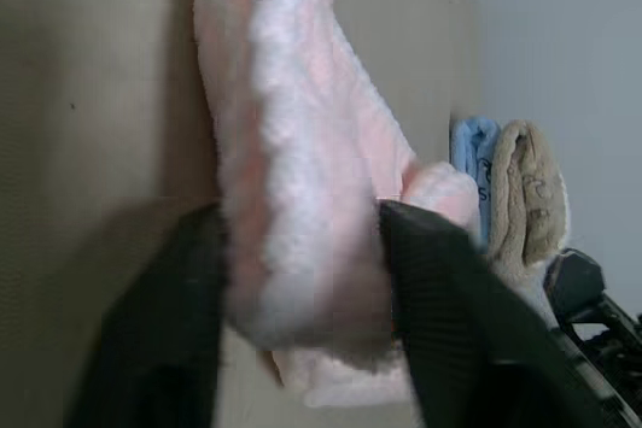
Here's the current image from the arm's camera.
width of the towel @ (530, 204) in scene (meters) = 0.078
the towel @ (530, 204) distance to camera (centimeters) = 47.0
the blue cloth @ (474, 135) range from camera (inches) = 19.8
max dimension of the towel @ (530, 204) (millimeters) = 160
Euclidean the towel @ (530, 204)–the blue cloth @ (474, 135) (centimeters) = 8.9
